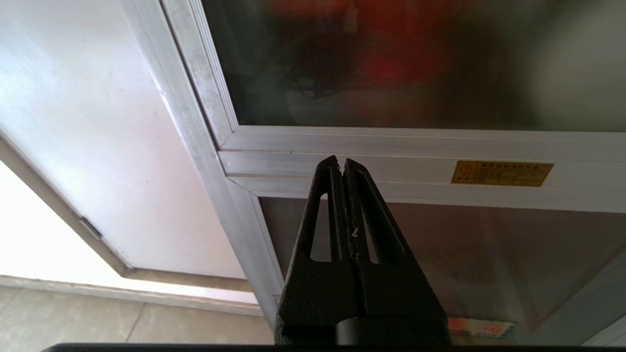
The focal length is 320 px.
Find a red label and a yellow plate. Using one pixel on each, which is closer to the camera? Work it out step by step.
Red label: pixel (481, 326), depth ~ 58.0 cm
Yellow plate: pixel (501, 173), depth ~ 31.2 cm
Depths: 31.2 < 58.0
Answer: yellow plate
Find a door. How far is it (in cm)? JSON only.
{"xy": [391, 63], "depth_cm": 26.0}
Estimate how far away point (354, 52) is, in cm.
25.7
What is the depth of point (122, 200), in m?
0.844
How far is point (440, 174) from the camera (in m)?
0.324
